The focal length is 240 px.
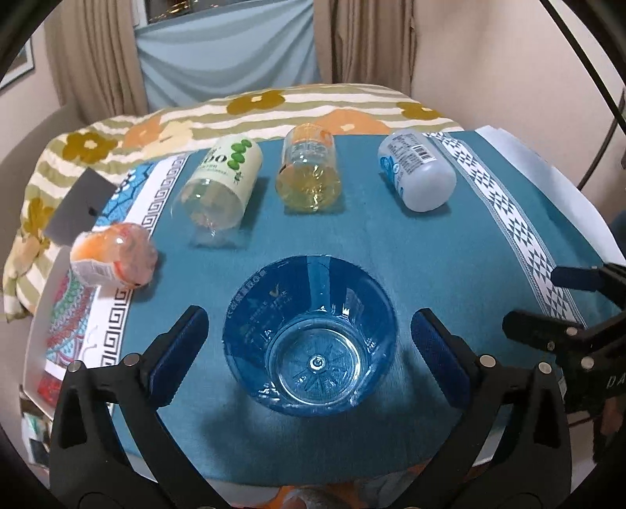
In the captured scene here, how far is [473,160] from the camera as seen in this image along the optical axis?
30.3 centimetres

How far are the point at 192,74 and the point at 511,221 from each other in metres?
1.641

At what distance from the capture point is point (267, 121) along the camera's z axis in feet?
2.587

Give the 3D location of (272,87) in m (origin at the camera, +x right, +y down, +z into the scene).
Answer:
(-0.238, -0.972, 1.289)

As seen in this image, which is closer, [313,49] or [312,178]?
[312,178]

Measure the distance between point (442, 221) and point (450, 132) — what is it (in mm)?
277

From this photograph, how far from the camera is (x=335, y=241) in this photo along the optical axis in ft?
0.691

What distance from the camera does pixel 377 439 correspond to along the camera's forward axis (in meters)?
0.108

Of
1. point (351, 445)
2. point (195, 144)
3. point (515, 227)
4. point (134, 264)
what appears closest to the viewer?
point (351, 445)

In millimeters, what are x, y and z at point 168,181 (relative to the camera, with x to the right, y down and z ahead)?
(-198, -83, 288)

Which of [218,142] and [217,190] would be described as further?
[218,142]

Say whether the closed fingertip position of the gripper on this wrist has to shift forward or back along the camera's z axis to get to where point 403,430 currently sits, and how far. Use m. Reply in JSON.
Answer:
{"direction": "back", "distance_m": 0.020}

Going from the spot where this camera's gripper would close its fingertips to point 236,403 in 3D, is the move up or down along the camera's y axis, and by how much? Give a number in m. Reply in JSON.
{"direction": "down", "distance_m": 0.072}

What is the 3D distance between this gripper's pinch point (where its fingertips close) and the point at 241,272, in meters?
0.085

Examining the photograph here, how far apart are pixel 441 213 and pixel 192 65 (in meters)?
1.568

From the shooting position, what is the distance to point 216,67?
43.24 inches

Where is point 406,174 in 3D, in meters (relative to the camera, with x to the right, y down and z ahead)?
(0.088, -0.062, 0.204)

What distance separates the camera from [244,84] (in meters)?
1.233

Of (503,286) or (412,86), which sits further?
(412,86)

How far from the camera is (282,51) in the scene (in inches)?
43.88

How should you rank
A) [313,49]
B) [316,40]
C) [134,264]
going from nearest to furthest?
[134,264] → [316,40] → [313,49]

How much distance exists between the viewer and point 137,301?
17.5 centimetres

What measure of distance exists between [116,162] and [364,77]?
141.3cm

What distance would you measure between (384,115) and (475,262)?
81.2cm

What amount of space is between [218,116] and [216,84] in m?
0.598

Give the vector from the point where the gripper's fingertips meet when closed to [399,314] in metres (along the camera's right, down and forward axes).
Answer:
(0.066, 0.020, 0.035)

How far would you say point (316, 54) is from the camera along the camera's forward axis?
1.102 meters
